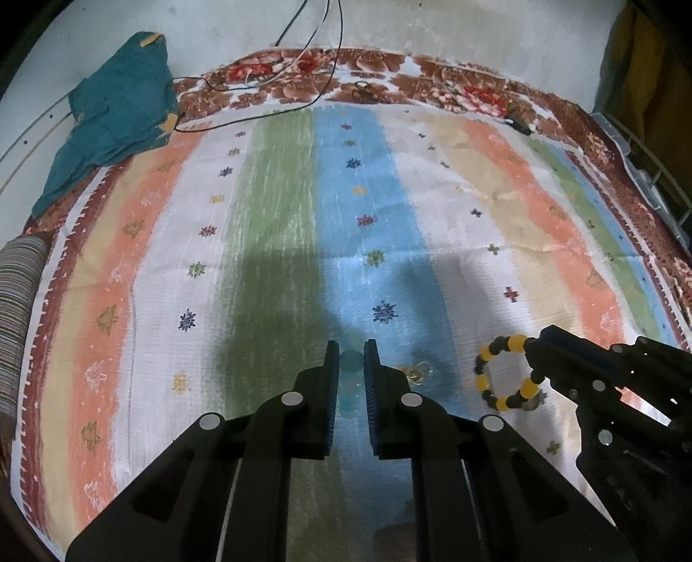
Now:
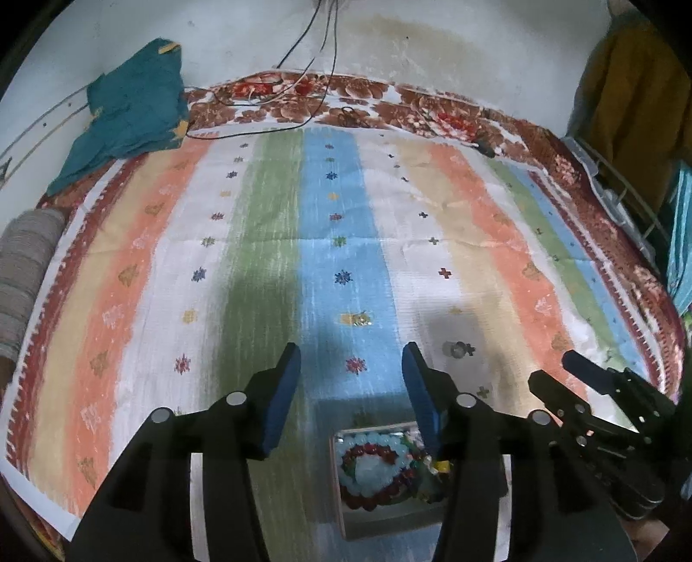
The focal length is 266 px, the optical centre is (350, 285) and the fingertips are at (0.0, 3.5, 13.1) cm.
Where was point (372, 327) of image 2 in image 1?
[429, 384]
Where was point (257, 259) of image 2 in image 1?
[263, 292]
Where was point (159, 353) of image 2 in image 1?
[151, 434]
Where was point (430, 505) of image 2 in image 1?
out of view
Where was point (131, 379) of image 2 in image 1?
[127, 462]
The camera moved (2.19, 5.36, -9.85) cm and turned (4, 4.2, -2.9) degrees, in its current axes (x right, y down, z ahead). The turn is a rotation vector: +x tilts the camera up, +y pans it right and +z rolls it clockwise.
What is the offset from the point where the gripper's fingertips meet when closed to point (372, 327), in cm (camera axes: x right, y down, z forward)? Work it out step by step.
In image 1: (429, 384)
Lens distortion: too large to triangulate
Depth by eye ≈ 30.1 cm
Right of the camera = (x − centre x) × depth ÷ focal length = (372 − 350) × 30.1 ÷ 266 = 2.5 cm
Down from the camera = (y − centre y) × depth ÷ focal length = (327 − 285) × 30.1 ÷ 266 = 4.8 cm
Offset = (right, down, depth) − fingertips = (2.5, 4.8, 30.1) − (0.0, 3.5, 13.1) = (2.5, 1.3, 17.0) cm
Between the fingers? no
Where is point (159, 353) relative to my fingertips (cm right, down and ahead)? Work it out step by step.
In image 1: (151, 434)
Lens distortion: too large to triangulate
Depth by eye ≈ 23.2 cm
Right of the camera ≈ -21.2 cm
Down from the camera ≈ 7.5 cm
Offset = (right, down, depth) − fingertips = (-21.2, 7.5, 23.2) − (0.0, 3.5, 13.1) = (-21.2, 4.0, 10.1) cm
Between the fingers? no
